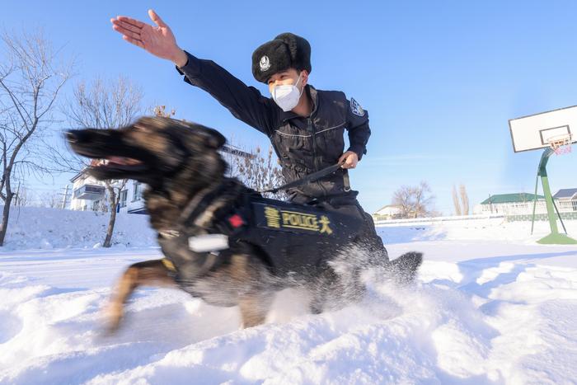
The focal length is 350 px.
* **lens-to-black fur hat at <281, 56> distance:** 1.5 m
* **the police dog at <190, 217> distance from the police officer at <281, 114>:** 0.7 m
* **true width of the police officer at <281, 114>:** 0.4 m
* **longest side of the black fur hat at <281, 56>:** 0.3 m
